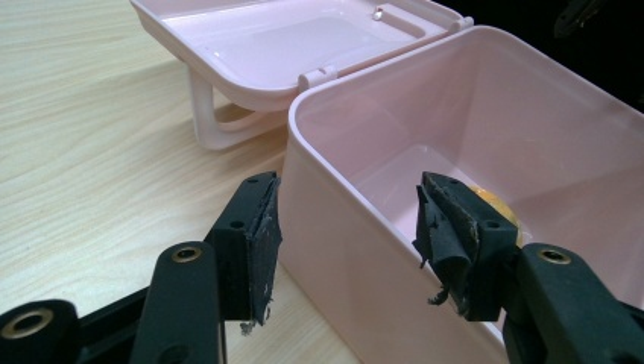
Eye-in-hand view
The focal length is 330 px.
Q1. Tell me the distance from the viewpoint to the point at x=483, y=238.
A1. 7.3 cm

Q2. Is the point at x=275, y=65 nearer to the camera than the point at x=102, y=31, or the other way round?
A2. the point at x=275, y=65

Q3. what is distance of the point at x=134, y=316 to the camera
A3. 6.7 cm

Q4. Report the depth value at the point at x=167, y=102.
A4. 30.1 cm

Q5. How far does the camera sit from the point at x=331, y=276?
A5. 17.9 cm

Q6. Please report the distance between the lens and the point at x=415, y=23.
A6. 27.6 cm

